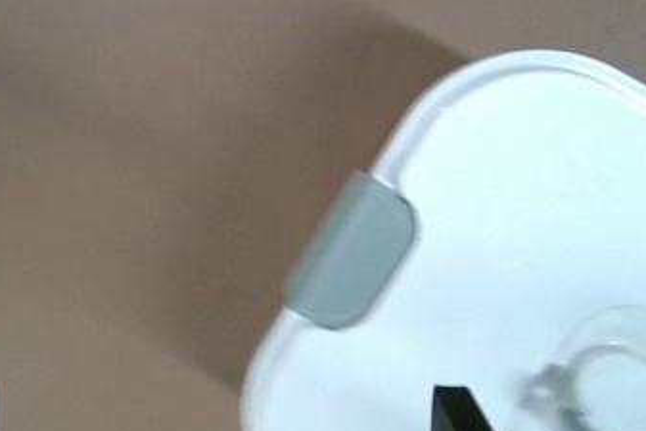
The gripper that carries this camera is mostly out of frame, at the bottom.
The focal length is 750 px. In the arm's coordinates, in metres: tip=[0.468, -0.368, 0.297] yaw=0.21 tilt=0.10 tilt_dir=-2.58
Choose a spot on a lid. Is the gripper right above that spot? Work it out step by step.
Lid: at (556, 246)
Where the gripper would land: (288, 183)
Offset right in the picture ≈ 0.117 m
Offset up in the picture ≈ 0.003 m
Picture right, in the arm's axes = (cos(yaw), sin(yaw)) = (cos(0.21), sin(0.21)) = (0.978, 0.208)
Picture up, in the arm's axes = (-sin(yaw), cos(yaw)) = (-0.208, 0.978)
Move = offset right × picture right + offset up × picture up = 0.117 × (0.978, 0.208) + 0.003 × (-0.208, 0.978) = (0.114, 0.027) m
Goal = tip + move = (0.468, -0.368) + (0.114, 0.027) = (0.582, -0.341) m
Length of the move = √(0.114² + 0.027²) = 0.117 m
Lined up (within 0.02 m)? 0.117 ≥ 0.02, so no
